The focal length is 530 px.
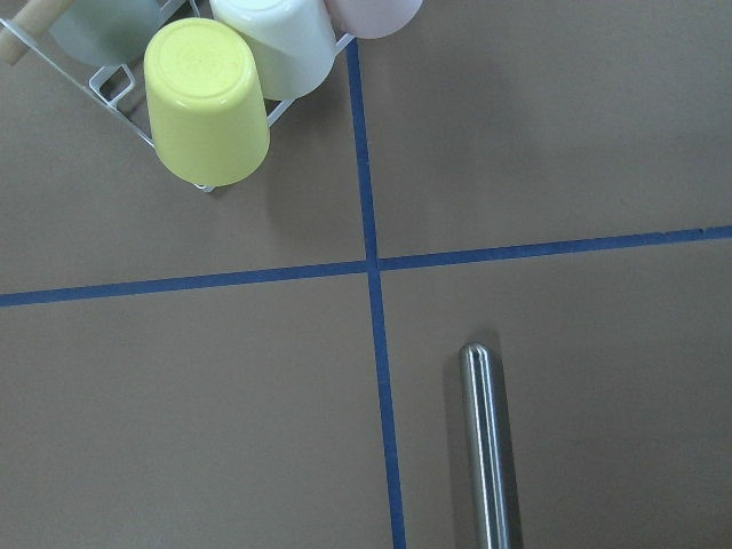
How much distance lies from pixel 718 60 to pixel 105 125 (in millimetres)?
507

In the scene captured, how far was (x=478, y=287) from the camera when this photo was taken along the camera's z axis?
42.4 centimetres

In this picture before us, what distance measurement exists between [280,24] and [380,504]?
1.124ft

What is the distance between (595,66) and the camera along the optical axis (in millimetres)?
435

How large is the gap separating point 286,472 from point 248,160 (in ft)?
0.789

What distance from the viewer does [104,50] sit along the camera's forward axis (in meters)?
0.349

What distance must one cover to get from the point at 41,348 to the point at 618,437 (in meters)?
0.462

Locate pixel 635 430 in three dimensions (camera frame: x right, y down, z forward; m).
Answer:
(0.209, 0.119, 0.414)

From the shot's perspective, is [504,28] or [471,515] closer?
[471,515]

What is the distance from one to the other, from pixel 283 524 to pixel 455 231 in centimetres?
26.7

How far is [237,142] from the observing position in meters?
0.312

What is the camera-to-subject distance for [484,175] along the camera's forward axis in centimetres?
43.0

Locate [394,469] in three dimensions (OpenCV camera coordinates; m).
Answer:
(0.021, 0.150, 0.415)

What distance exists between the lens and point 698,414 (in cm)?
41.4

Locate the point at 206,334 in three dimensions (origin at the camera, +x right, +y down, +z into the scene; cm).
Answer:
(-12.8, 4.5, 42.4)

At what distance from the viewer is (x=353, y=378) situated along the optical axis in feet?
1.379

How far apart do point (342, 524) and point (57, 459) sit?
23.1 cm

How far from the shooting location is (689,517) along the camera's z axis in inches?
16.08

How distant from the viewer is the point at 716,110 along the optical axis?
16.96 inches
